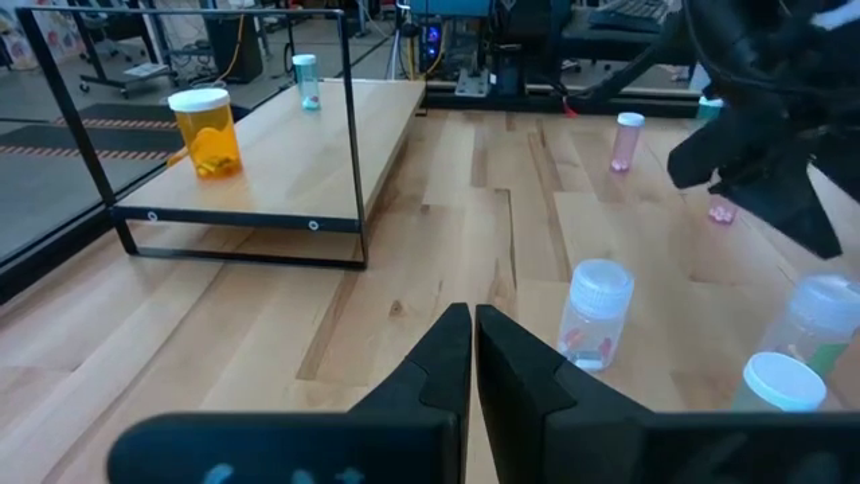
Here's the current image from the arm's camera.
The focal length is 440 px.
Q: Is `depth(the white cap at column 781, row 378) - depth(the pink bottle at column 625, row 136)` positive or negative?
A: negative
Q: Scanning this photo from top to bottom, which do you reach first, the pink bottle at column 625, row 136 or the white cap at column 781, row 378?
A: the pink bottle
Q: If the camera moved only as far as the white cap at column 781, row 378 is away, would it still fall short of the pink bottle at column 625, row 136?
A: yes
